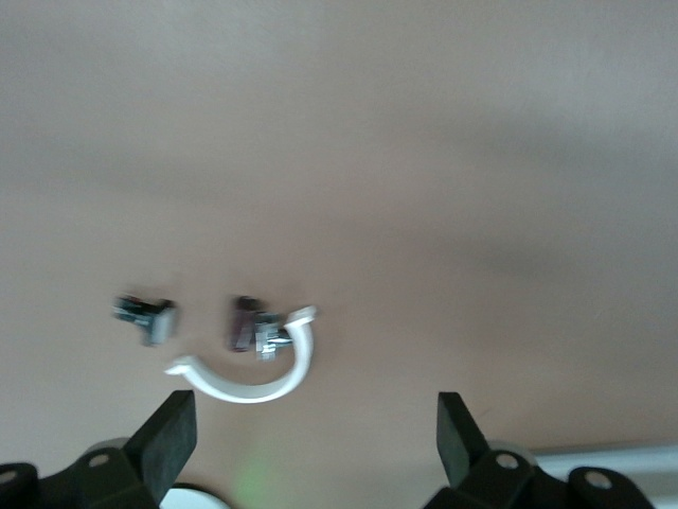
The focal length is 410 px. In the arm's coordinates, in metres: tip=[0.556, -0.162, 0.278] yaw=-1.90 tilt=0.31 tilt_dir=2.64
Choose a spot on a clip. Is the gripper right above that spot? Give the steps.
Clip: pixel (254, 393)
Going straight down, the gripper lands at: (346, 212)
Offset right in the image: about -0.120 m
Offset up in the image: about -0.236 m
Image right, in the arm's axes = (cos(yaw), sin(yaw)) = (cos(-1.90), sin(-1.90)) = (-0.323, -0.946)
Image up, in the arm's axes = (-sin(yaw), cos(yaw)) = (0.946, -0.323)
Move = offset right * image right + offset up * image up = -0.120 * (-0.323, -0.946) + (-0.236) * (0.946, -0.323) = (-0.184, 0.190) m
New position = tip + move = (0.556, -0.162) + (-0.184, 0.190) = (0.372, 0.028) m
Distance to move = sqrt((-0.184)^2 + 0.190^2) = 0.264 m
Lined up (within 0.02 m)? 0.264 >= 0.02, so no
